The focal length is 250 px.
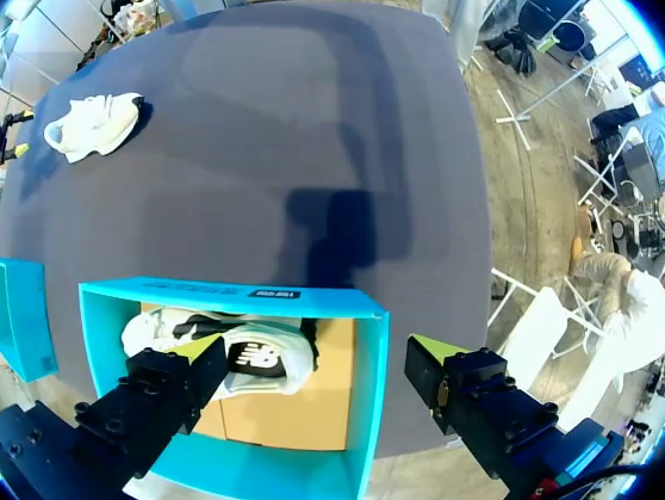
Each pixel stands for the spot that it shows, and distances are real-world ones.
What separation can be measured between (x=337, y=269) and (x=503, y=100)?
1.837 metres

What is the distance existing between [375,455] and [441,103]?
65.8 centimetres

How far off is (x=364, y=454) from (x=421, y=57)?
66.1 centimetres

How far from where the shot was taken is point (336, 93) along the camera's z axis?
365mm

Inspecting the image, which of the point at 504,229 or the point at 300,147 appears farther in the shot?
the point at 504,229

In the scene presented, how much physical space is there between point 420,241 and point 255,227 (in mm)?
244

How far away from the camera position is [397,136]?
1.210ft

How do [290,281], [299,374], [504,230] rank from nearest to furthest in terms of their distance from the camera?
[299,374], [290,281], [504,230]

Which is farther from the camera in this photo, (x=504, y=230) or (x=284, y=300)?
(x=504, y=230)

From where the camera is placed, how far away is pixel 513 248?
3.947 feet

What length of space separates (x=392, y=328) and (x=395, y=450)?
25.7cm

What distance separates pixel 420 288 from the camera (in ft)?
1.189

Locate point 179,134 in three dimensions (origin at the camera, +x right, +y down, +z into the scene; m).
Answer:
(-0.265, -0.201, 0.346)

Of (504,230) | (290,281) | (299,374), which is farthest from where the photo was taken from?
(504,230)

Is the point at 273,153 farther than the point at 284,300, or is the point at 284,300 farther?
the point at 273,153

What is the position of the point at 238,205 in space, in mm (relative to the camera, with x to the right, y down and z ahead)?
(-137, -65, 349)

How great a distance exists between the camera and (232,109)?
1.160ft

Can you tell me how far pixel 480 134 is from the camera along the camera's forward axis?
47.42 inches

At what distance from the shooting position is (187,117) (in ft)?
1.141

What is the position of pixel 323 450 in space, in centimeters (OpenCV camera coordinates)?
(-0.9, 34.9, 33.7)

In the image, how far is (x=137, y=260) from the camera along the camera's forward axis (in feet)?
1.098

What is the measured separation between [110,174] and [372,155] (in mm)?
498

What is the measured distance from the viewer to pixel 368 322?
26.8cm
